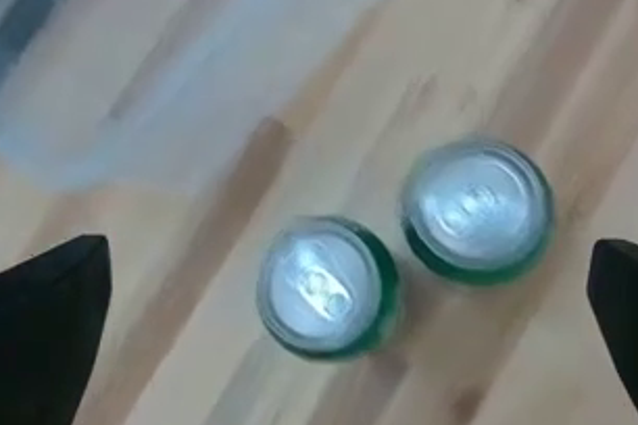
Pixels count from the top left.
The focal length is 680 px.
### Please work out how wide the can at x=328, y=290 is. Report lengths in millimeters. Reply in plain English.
The span of the can at x=328, y=290 from edge to edge is 62 millimeters.

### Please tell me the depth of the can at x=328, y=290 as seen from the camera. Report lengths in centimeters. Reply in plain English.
The can at x=328, y=290 appears at a camera distance of 29.0 centimeters.

